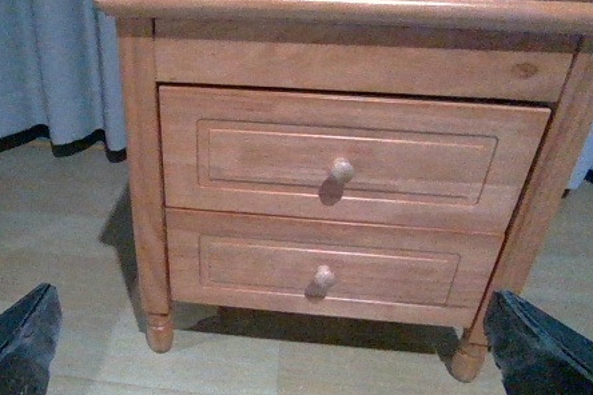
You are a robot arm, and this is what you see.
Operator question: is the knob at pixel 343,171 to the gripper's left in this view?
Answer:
No
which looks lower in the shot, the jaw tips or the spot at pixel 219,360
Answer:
The spot at pixel 219,360
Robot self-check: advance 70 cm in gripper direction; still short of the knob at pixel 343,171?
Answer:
No
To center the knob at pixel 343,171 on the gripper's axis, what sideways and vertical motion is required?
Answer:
10.9 cm to the right; 16.9 cm down
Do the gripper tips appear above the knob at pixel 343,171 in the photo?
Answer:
No
